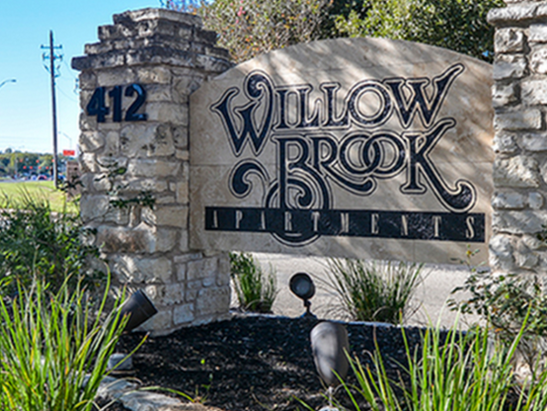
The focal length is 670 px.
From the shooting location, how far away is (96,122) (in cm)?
569

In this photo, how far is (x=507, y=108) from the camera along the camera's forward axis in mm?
3854

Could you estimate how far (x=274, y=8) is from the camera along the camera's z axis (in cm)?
1435

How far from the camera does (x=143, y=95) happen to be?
5358 millimetres

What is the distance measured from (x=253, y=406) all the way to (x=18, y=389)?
4.91 feet

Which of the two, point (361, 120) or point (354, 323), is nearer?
point (361, 120)

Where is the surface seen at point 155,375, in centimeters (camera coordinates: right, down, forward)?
(-74, 107, 432)

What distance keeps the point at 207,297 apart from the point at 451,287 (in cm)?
383

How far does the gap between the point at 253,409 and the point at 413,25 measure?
819cm

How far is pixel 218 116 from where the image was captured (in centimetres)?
536

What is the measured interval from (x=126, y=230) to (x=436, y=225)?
246 cm

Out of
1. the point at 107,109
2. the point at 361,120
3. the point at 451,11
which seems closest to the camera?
the point at 361,120

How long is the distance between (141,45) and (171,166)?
0.97m

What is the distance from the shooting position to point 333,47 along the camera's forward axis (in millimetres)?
4753

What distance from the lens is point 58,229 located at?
240 inches

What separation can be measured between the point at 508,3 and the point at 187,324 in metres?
3.44

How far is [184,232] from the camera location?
548 centimetres

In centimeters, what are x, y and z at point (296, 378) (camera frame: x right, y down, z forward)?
(15, 108, 420)

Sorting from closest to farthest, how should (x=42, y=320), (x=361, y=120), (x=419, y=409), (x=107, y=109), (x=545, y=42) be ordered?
(x=419, y=409) < (x=42, y=320) < (x=545, y=42) < (x=361, y=120) < (x=107, y=109)

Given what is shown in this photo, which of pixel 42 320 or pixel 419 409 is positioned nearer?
pixel 419 409

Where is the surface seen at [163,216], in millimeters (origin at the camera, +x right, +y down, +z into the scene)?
(-848, 87, 5295)

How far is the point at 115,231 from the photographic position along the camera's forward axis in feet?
18.0

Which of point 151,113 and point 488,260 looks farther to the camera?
point 151,113
